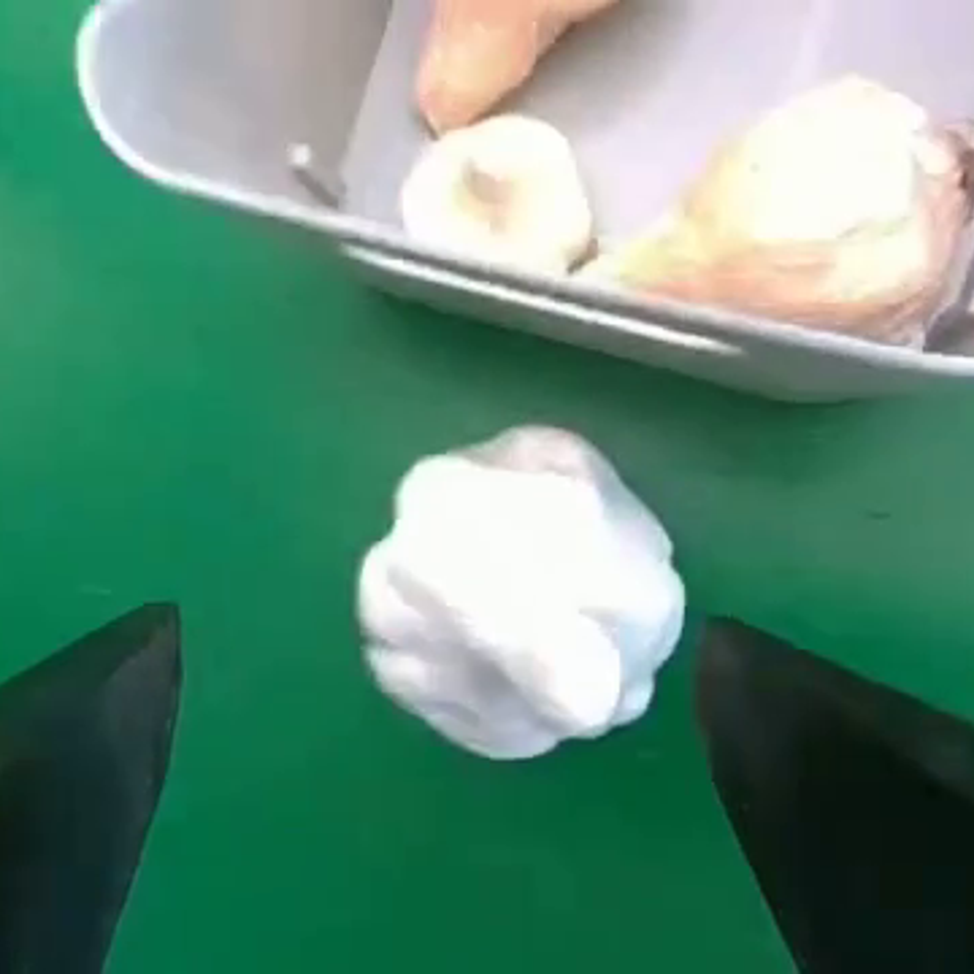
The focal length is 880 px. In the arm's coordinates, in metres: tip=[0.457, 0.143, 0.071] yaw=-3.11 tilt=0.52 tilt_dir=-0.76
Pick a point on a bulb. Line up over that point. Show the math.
Bulb: pixel (523, 593)
Spot straight below the gripper: (500, 614)
Error right in the picture ≈ 0.003 m
Error up in the picture ≈ 0.003 m
Picture right, in the arm's axes = (cos(yaw), sin(yaw)) = (cos(-3.11), sin(-3.11)) = (-1.000, -0.032)
Picture up, in the arm's axes = (-sin(yaw), cos(yaw)) = (0.032, -1.000)
Move = error right × picture right + error up × picture up = 0.003 × (-1.000, -0.032) + 0.003 × (0.032, -1.000) = (-0.003, -0.003) m
Target = tip + move = (0.457, 0.143) + (-0.003, -0.003) = (0.454, 0.140) m
Length of the move = √((-0.003)² + (-0.003)²) = 0.004 m
Lined up before moving (within 0.02 m)? 0.004 < 0.02, so yes
